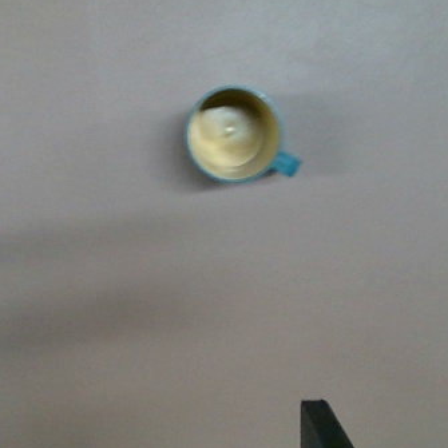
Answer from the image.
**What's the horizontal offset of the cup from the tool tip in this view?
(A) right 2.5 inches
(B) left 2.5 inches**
A

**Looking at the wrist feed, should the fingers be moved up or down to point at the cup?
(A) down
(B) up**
B

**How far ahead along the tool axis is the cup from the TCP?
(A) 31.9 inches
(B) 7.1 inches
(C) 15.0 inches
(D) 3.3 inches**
C

